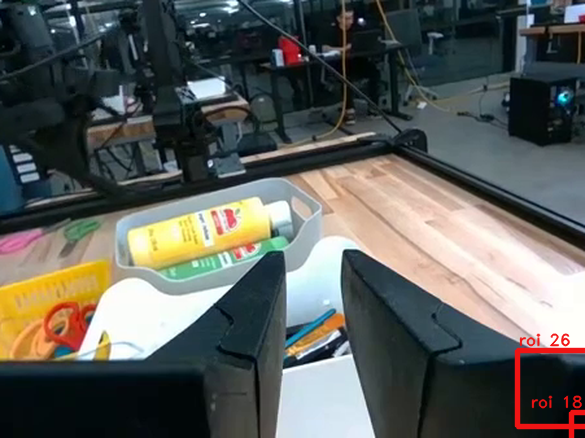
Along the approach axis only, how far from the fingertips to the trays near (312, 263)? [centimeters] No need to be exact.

about 21 centimetres

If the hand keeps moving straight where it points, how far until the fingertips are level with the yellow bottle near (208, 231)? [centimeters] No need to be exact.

about 28 centimetres

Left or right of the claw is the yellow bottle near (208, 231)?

left

